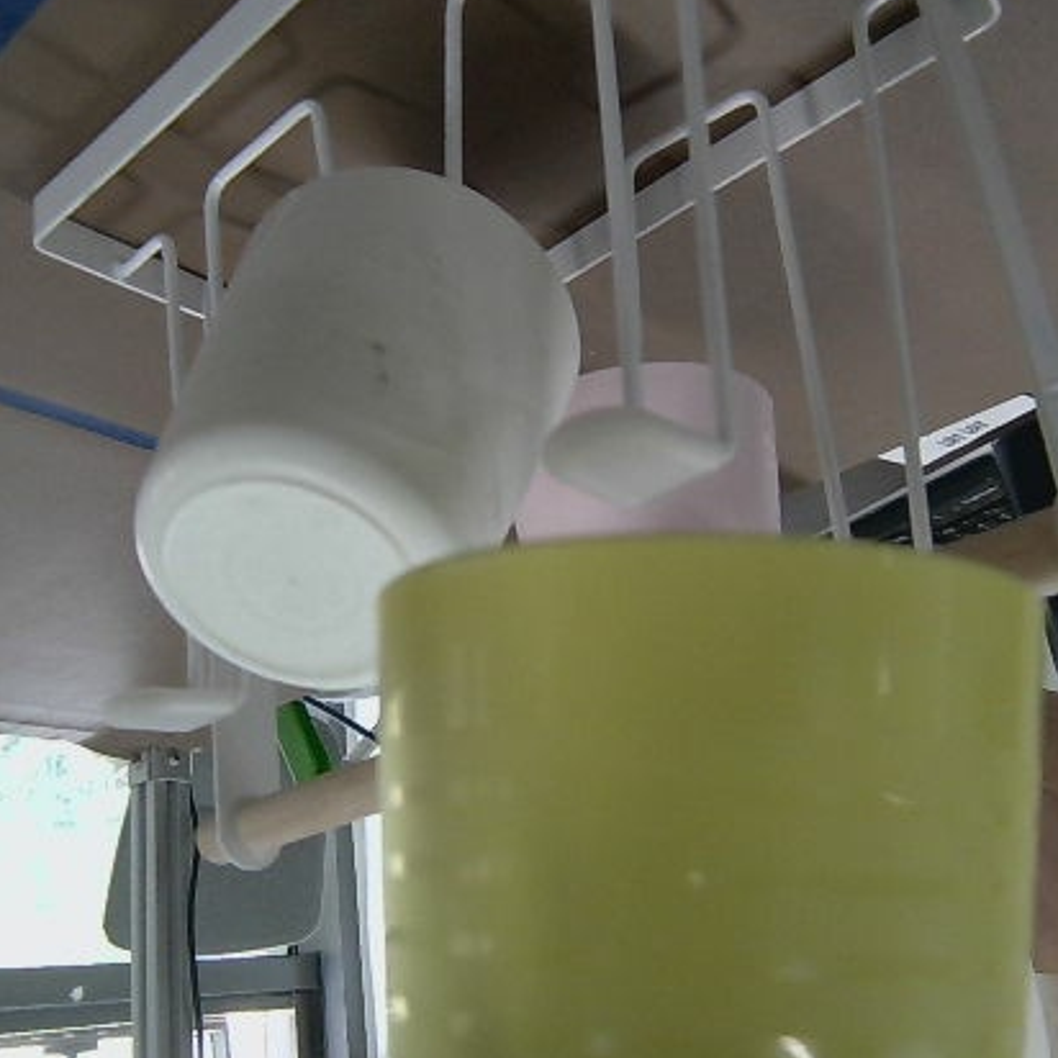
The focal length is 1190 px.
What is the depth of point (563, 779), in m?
0.112
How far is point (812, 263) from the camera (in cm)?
40.2
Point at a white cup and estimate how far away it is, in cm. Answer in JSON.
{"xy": [353, 422], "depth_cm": 18.4}
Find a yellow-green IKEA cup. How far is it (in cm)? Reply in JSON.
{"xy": [712, 858], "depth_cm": 10.9}
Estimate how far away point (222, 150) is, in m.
0.316
